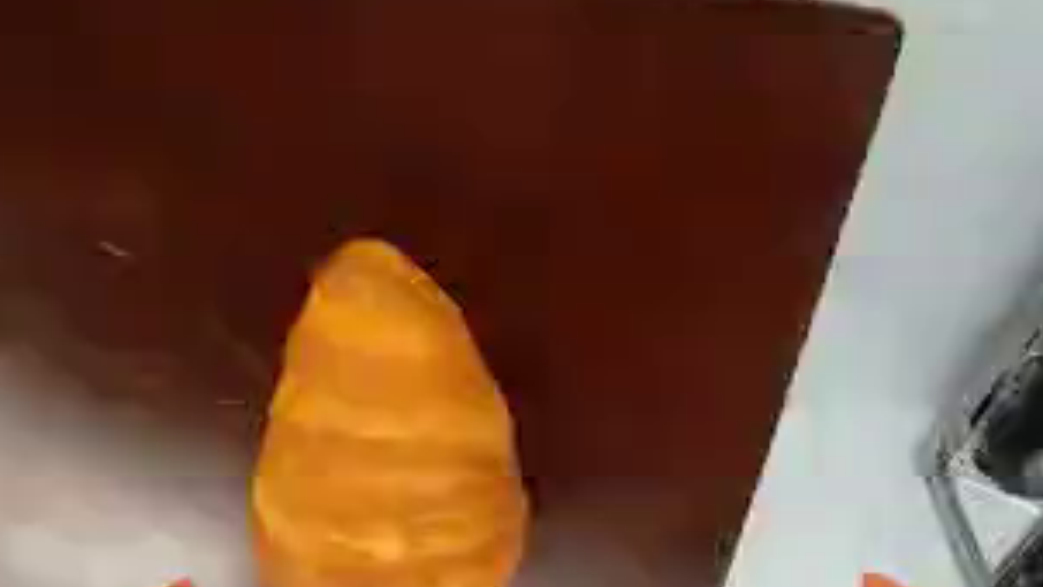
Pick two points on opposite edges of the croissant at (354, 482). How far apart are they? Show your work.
Actual size ≈ 6.4 cm
Edges: (253, 503), (514, 451)
Size in the image = √((514 − 253)² + (503 − 451)²) = 266 px
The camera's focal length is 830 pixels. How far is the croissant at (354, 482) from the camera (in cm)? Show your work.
Depth = focal length × actual size ÷ size in the image = 830 × 6.4 ÷ 266 = 20.0 cm
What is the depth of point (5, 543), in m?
0.289
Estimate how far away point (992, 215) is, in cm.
87.8
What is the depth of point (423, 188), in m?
0.196
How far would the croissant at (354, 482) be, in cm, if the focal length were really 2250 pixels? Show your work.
Depth = focal length × actual size ÷ size in the image = 2250 × 6.4 ÷ 266 = 54.1 cm
